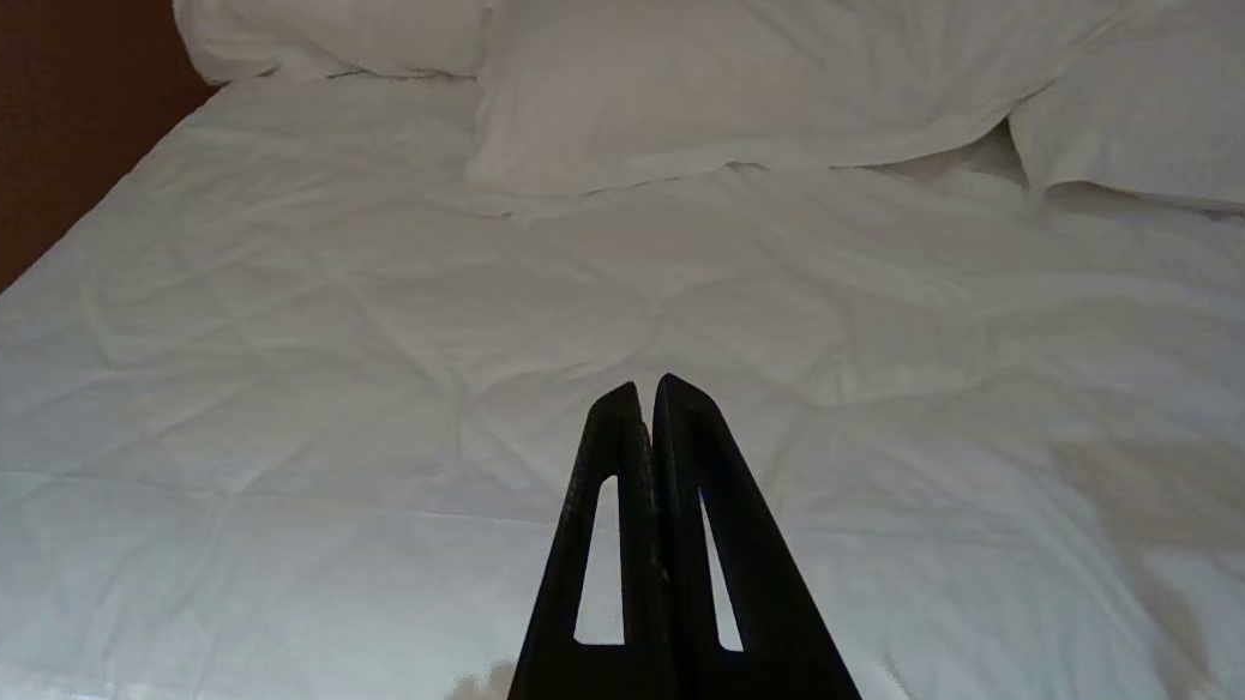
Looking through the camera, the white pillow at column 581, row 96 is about 891 mm away.
